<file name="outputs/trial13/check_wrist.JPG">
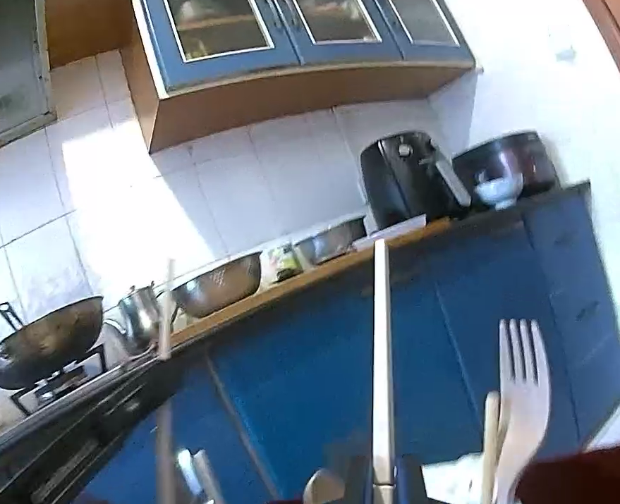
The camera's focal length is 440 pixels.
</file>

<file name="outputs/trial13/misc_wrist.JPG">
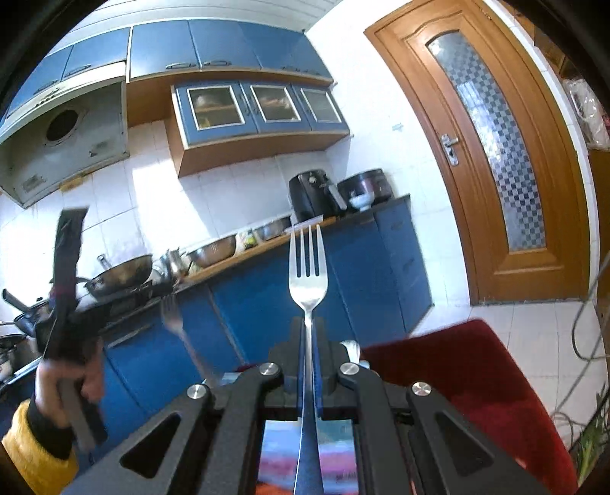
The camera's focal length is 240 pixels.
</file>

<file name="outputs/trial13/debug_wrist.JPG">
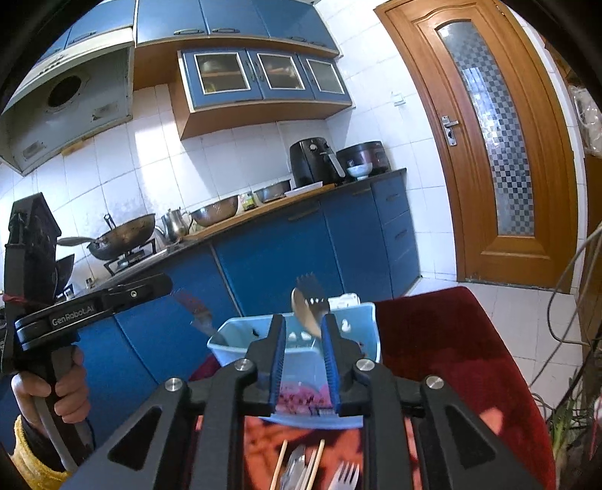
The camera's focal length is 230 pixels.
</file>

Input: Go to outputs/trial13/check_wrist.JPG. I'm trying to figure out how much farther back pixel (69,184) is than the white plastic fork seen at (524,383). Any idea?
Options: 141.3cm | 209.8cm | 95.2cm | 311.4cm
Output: 95.2cm
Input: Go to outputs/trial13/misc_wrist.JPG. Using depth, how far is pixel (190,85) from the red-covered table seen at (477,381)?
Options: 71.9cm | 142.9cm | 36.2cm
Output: 142.9cm
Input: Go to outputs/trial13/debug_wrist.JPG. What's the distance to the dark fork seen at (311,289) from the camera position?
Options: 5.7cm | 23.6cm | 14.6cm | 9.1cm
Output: 23.6cm
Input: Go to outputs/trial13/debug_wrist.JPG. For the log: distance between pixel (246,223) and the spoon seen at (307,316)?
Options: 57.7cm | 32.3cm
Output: 57.7cm
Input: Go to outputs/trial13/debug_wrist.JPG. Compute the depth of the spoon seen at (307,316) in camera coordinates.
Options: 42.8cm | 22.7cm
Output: 22.7cm
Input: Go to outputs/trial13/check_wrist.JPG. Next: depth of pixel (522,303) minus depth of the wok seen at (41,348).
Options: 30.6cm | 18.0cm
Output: 30.6cm
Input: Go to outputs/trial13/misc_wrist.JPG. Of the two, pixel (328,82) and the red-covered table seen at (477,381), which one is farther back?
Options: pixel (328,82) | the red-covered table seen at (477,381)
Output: pixel (328,82)
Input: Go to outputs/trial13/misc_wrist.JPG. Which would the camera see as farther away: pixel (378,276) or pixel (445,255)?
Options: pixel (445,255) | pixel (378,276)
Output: pixel (445,255)
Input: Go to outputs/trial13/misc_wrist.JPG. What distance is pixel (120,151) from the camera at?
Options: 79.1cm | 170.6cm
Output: 79.1cm
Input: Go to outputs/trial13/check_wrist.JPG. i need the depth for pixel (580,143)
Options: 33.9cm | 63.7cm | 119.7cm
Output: 119.7cm
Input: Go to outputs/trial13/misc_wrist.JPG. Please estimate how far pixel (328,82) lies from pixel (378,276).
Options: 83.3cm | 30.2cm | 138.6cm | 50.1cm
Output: 138.6cm
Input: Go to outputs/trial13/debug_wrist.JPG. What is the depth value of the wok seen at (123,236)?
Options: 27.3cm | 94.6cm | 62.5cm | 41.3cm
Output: 62.5cm
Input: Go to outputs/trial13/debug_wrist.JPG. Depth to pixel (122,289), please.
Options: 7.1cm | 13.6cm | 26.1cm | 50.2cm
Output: 13.6cm
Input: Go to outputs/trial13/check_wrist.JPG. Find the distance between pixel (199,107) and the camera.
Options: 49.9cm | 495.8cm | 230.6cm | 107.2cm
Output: 107.2cm
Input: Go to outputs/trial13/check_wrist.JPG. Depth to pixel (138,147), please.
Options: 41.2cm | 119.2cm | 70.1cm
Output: 119.2cm
